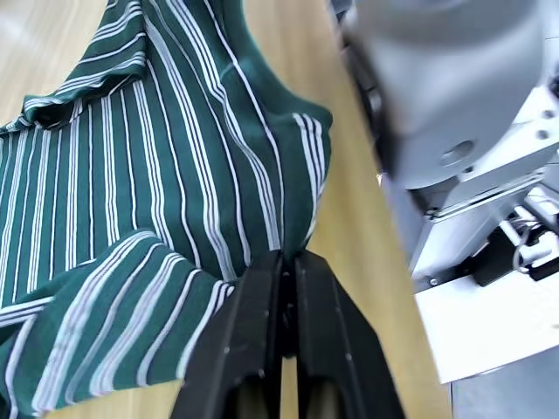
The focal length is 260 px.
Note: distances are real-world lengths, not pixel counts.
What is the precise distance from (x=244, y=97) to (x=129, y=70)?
0.412 feet

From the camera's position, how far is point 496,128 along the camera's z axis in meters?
0.148

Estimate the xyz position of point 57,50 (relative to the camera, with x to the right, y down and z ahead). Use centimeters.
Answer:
(-27.4, -21.5, 31.4)

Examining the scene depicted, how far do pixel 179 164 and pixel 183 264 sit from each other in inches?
2.59

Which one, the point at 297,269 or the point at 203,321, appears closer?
the point at 297,269

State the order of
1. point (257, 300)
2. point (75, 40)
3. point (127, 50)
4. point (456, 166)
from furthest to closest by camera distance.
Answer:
point (75, 40) > point (127, 50) > point (456, 166) > point (257, 300)

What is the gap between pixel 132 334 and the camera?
11.4cm

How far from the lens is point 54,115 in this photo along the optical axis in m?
0.240

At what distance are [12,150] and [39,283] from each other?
167 millimetres

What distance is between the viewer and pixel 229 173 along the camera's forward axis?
0.454ft

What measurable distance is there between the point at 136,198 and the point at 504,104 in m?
0.211

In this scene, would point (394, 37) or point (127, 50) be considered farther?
point (127, 50)

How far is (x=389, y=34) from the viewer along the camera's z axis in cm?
13.6

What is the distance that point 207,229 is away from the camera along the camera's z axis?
0.429ft

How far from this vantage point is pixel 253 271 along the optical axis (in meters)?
0.076

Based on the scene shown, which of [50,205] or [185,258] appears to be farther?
[50,205]

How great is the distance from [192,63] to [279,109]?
85 millimetres

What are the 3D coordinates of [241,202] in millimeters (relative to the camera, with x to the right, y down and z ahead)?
(-21, -12, 129)

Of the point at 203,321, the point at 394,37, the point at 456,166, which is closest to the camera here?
the point at 203,321

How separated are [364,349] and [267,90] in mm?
136

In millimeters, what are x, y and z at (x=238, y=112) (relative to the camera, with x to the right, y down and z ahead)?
(-24, -63, 144)

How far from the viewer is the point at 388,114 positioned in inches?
5.97

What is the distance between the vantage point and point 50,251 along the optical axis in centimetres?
18.8
